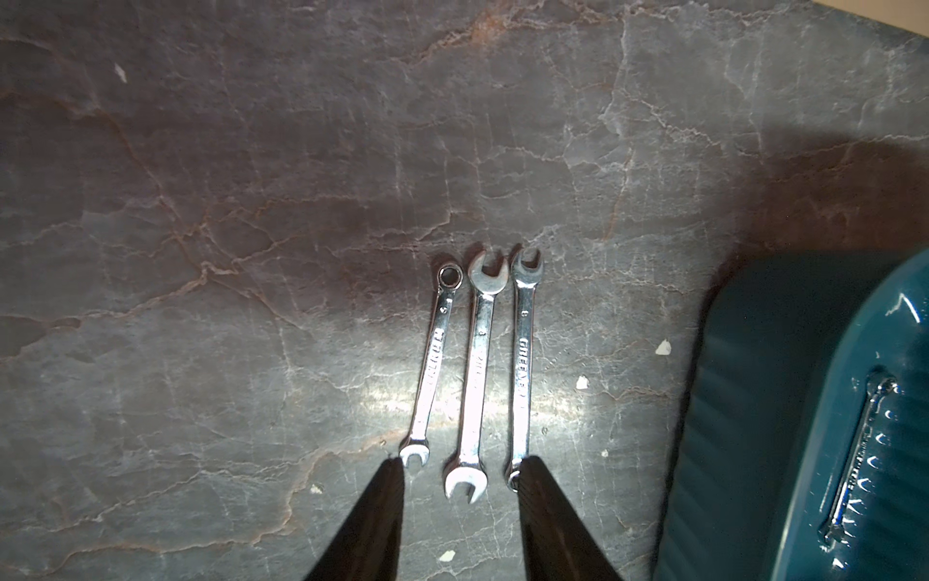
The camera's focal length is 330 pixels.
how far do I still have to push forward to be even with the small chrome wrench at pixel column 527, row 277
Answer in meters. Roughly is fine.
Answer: 0.08 m
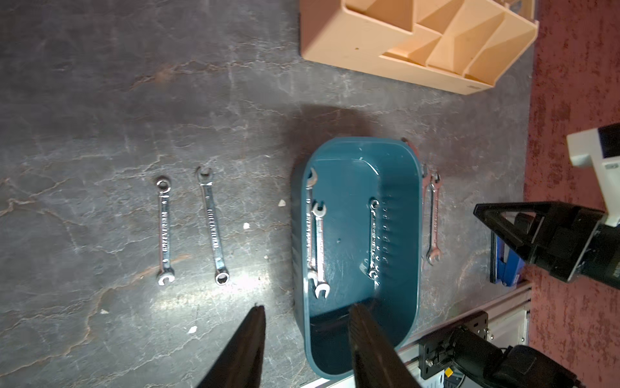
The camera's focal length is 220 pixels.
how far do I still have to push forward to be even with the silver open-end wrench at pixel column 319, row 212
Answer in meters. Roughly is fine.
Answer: 0.18 m
